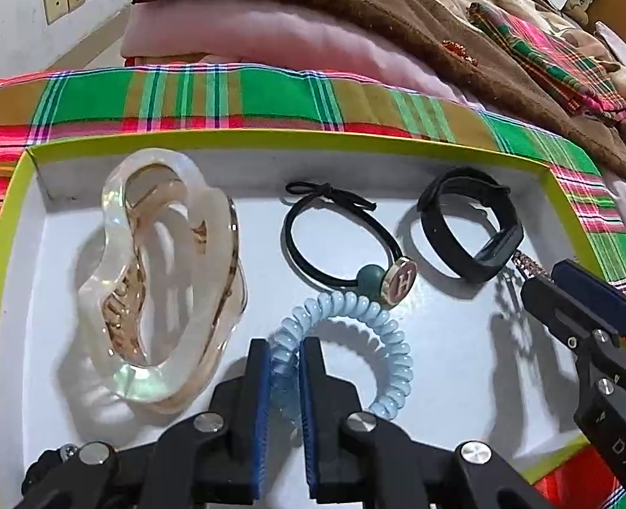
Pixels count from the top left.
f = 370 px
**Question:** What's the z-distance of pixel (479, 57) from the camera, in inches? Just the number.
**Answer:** 16.6

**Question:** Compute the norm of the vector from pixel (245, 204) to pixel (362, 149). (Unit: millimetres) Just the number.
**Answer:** 58

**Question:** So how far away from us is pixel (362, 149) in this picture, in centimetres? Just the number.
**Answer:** 16.3

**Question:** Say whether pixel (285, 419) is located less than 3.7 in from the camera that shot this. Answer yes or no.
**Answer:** no

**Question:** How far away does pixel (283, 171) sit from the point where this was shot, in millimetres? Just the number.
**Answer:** 162

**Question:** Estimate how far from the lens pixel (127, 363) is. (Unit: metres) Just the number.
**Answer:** 0.084

